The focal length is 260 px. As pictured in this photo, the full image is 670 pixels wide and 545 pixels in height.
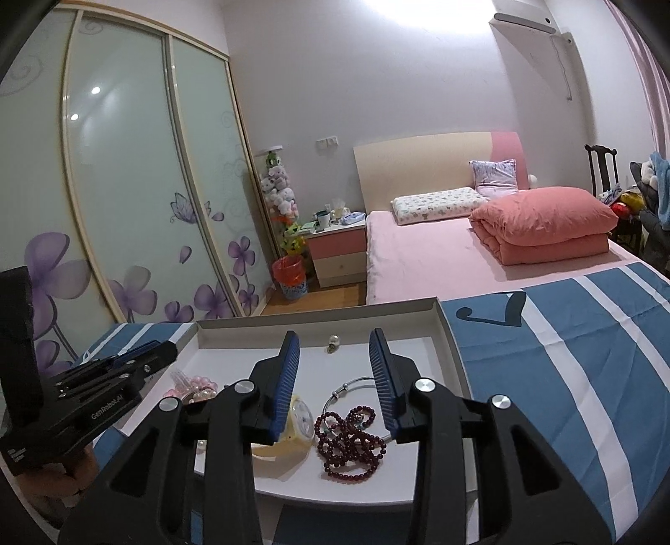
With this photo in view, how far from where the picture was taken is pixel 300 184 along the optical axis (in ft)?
6.896

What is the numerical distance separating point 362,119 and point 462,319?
201.0 centimetres

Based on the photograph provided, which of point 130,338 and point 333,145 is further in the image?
point 333,145

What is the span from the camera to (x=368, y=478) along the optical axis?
13.5 centimetres

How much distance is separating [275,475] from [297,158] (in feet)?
7.181

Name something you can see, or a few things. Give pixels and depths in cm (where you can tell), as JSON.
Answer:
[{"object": "small bead charm", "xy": [333, 342], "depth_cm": 27.8}, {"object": "striped cloth", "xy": [565, 377]}, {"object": "yellow watch", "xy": [299, 424], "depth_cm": 16.1}, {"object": "flowered wardrobe", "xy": [125, 189], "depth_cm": 85.1}, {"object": "silver bangle", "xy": [355, 383]}]

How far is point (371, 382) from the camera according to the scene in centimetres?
22.3

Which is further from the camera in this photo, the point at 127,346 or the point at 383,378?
the point at 127,346

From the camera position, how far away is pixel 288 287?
1973 millimetres

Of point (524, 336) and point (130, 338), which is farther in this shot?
point (130, 338)

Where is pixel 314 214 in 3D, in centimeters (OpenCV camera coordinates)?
(-17.2, -49.1, 218.0)

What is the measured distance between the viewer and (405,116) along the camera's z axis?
1.750 metres

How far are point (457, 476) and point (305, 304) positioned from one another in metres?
1.901

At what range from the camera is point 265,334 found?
1.025 feet

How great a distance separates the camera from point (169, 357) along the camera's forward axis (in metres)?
0.167

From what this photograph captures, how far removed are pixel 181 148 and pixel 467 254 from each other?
1.662 metres

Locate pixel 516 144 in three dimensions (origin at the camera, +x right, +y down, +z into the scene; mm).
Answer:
(1538, -1078, 1581)

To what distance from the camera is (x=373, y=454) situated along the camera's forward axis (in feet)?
0.493
